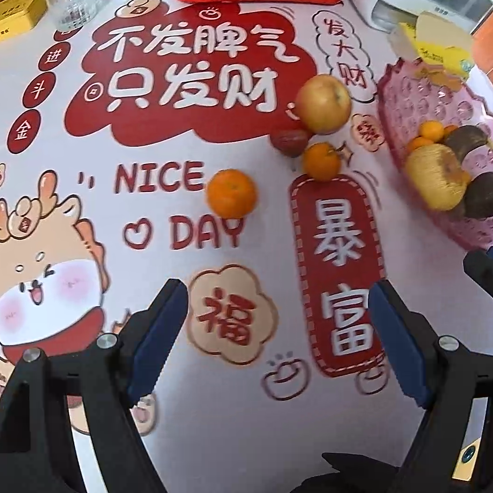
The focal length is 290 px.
Operator: In this image, is the orange at (230, 190) narrower than 1 inch?
Robot: No.
Operator: Work out how far the pink fruit plate is from the camera's viewpoint. Use inches.
Robot: Roughly 13.5 inches.
Operator: Give me the depth of the large red-yellow apple. Use inches.
Robot: About 10.9 inches from the camera.
Operator: What depth does the camera see the orange at (230, 190) at? Use inches.
Robot: 9.6 inches or so.
